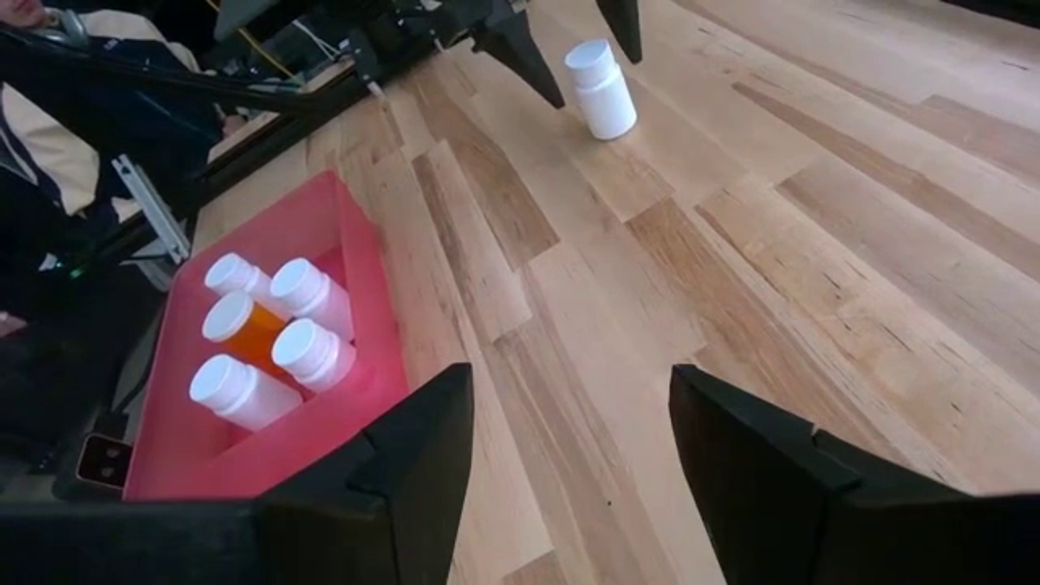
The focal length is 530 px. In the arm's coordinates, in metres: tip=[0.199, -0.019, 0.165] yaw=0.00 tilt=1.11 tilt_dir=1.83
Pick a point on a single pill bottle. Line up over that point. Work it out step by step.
Single pill bottle: at (600, 88)
Going straight down, the gripper lands at: (733, 566)
Gap right in the image ≈ -0.012 m
Gap up in the image ≈ 0.323 m
Image right, in the arm's axes = (cos(yaw), sin(yaw)) = (cos(0.00), sin(0.00)) = (1.000, 0.000)
Image up, in the arm's axes = (-sin(yaw), cos(yaw)) = (0.000, 1.000)
Move = gap right × image right + gap up × image up = -0.012 × (1.000, 0.000) + 0.323 × (0.000, 1.000) = (-0.012, 0.323) m
New position = tip + move = (0.199, -0.019) + (-0.012, 0.323) = (0.187, 0.304) m
Length of the move = √((-0.012)² + 0.323²) = 0.323 m
Lined up before moving (within 0.02 m)? 0.323 ≥ 0.02, so no
